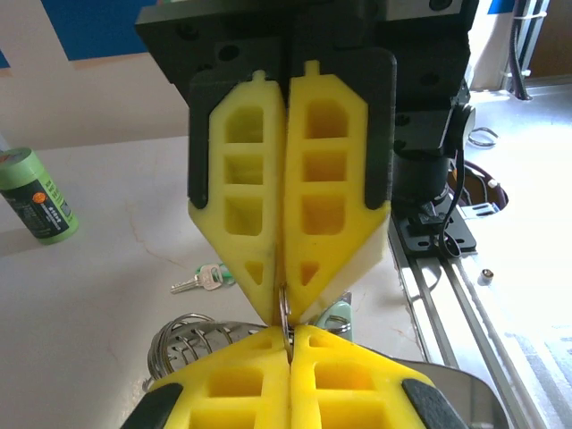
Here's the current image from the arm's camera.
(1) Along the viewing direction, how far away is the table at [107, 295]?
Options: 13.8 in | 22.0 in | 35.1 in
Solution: 13.8 in
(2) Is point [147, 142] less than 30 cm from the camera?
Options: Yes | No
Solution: No
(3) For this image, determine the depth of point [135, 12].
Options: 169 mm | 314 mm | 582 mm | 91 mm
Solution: 582 mm
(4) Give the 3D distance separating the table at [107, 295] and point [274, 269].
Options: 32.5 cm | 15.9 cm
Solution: 32.5 cm
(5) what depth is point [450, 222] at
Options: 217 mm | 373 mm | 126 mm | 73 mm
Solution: 373 mm
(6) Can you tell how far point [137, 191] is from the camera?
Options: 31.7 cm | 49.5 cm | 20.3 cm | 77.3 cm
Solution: 49.5 cm
